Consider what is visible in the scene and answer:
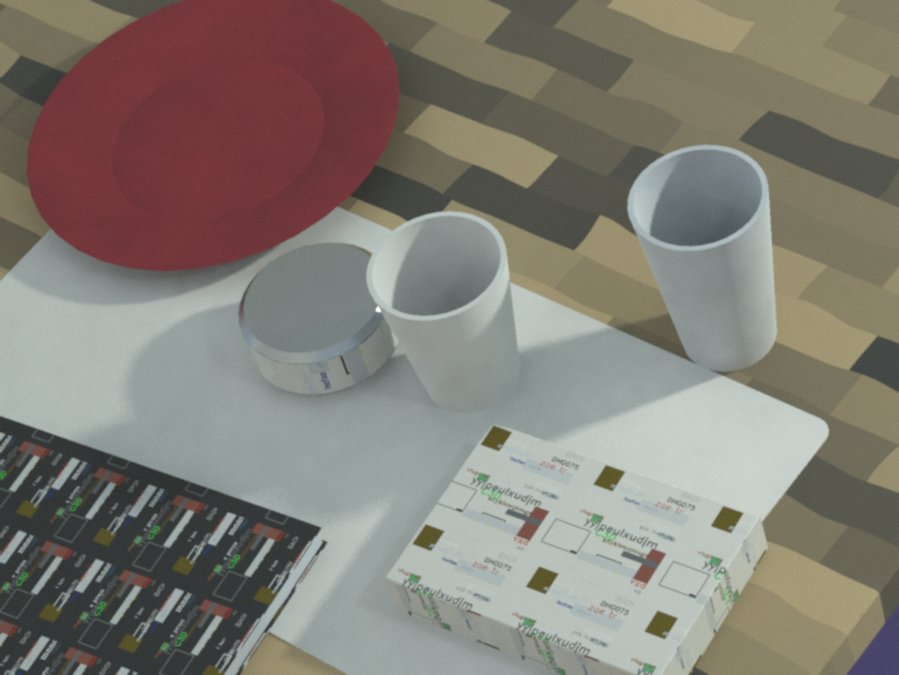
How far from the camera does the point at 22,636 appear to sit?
5.100ft

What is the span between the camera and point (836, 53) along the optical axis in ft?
5.621

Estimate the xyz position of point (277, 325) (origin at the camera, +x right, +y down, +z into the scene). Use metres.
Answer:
(-0.091, -0.006, 1.624)

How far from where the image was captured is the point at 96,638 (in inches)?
60.74

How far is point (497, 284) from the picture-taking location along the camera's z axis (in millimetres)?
1537

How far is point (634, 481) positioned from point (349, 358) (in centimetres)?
18.5

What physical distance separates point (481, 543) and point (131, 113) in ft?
1.396

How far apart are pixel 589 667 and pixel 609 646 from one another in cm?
1.6

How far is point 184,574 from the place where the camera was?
155.7cm

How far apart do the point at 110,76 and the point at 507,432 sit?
405mm

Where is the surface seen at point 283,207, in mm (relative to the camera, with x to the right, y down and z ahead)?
(-93, -73, 1715)

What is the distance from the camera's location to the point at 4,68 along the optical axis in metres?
1.859

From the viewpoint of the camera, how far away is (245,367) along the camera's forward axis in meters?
1.657

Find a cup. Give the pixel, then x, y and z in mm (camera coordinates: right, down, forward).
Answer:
(719, 275), at (134, -31, 1514)

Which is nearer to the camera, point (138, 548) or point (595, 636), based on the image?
point (595, 636)

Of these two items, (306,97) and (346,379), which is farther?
(306,97)

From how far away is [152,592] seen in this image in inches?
61.20

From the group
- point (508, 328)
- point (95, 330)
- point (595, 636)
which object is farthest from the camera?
point (95, 330)
